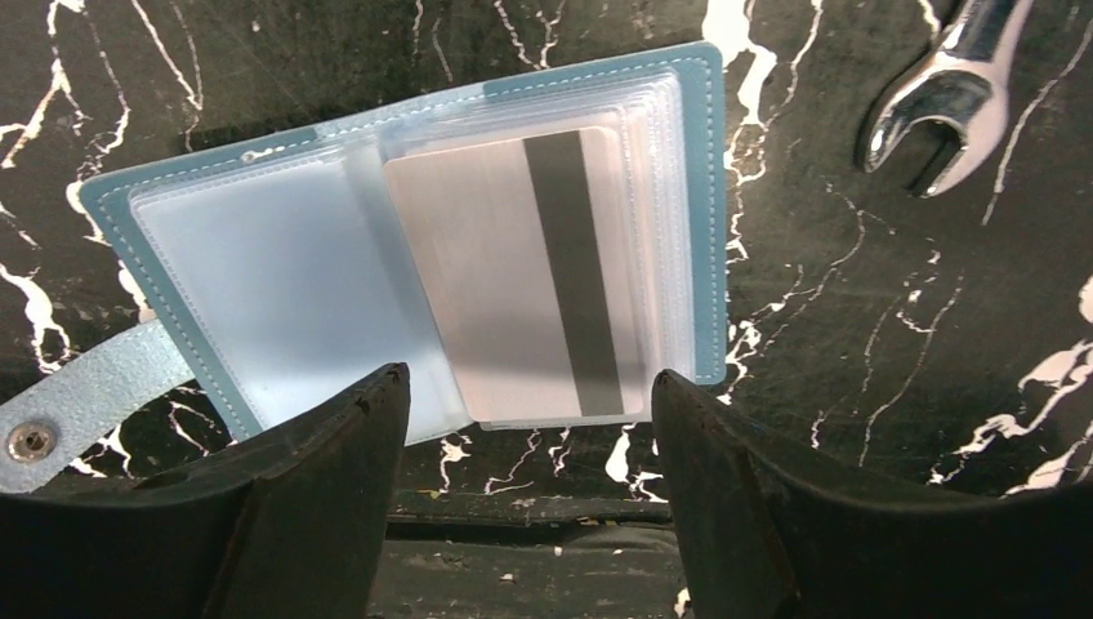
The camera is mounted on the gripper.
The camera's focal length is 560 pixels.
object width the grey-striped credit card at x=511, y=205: 53 millimetres.
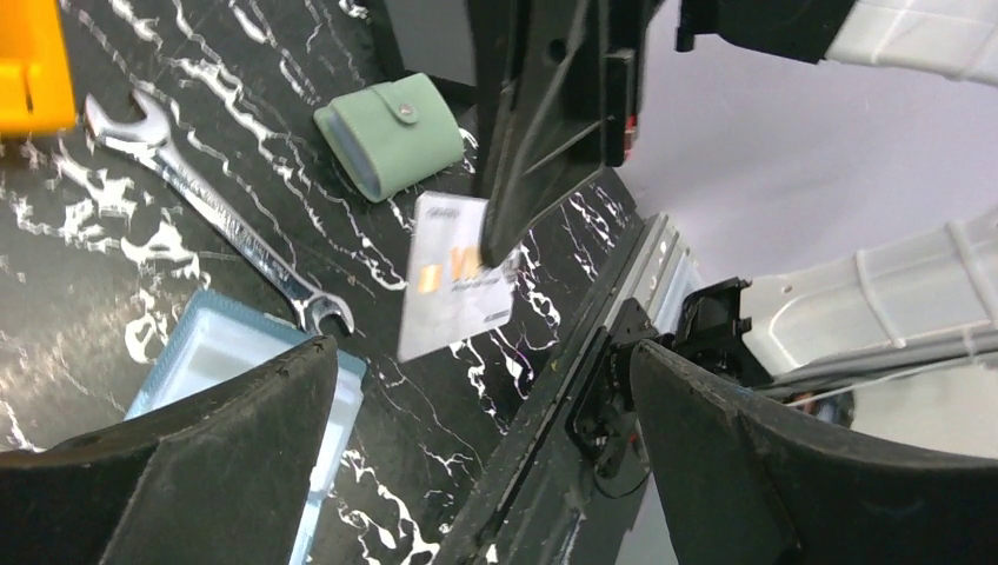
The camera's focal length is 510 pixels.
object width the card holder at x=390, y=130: 73 millimetres.
